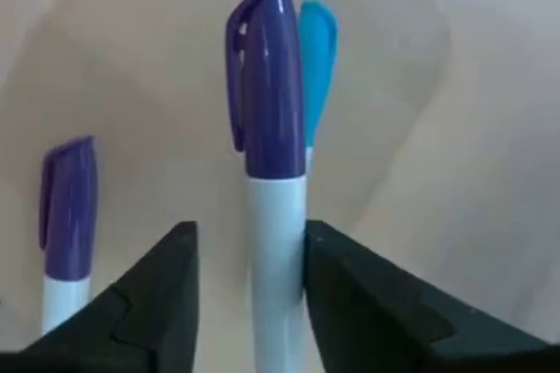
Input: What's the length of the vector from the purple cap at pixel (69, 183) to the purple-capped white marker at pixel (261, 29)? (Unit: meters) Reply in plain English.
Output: The real-world distance between the purple cap at pixel (69, 183) and the purple-capped white marker at pixel (261, 29) is approximately 0.068m.
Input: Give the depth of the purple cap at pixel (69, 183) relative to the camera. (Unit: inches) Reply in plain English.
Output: The depth of the purple cap at pixel (69, 183) is 5.3in.
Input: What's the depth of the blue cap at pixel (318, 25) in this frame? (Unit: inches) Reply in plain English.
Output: The z-distance from the camera to the blue cap at pixel (318, 25) is 5.2in.
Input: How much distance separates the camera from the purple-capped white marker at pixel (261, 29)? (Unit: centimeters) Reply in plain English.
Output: The distance from the camera to the purple-capped white marker at pixel (261, 29) is 9.7cm.
